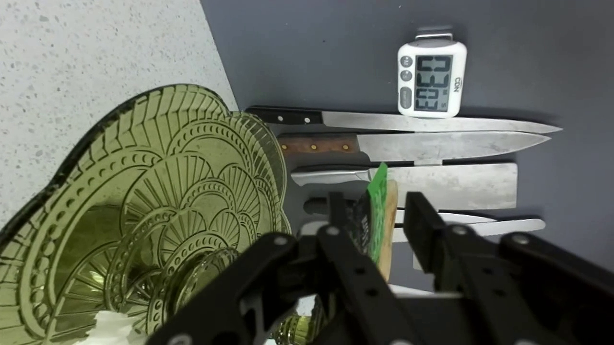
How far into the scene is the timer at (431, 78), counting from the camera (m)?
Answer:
0.348 m
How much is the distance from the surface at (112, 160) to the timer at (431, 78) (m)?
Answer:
0.291 m
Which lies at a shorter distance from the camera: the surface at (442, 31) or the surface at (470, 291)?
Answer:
the surface at (470, 291)
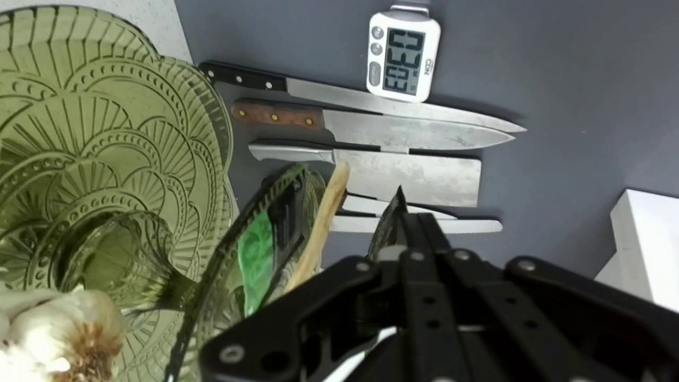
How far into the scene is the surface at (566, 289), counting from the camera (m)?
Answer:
0.107 m
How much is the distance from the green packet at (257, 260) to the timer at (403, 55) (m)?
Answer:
0.248 m
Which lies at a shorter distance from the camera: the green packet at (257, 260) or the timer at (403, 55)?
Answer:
the green packet
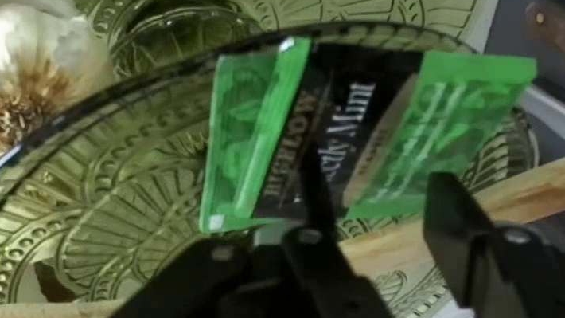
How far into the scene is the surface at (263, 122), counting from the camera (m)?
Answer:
0.147 m
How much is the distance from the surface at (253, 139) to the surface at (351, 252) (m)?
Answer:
0.066 m
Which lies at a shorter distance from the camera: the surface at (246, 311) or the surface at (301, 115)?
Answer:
the surface at (246, 311)
